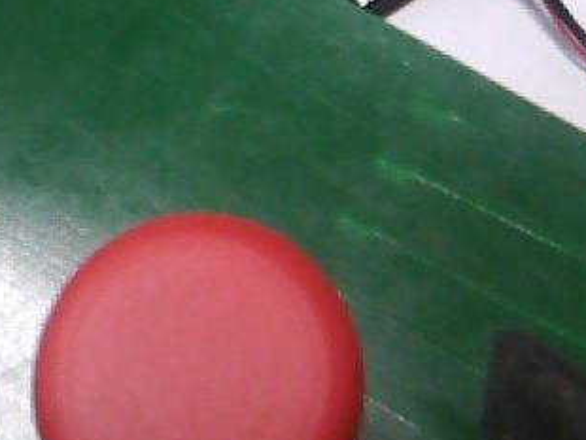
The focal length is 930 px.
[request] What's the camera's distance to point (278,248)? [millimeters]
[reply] 119 mm.
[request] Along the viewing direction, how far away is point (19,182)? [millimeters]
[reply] 189 mm.
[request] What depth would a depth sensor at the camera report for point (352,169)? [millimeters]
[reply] 193 mm.
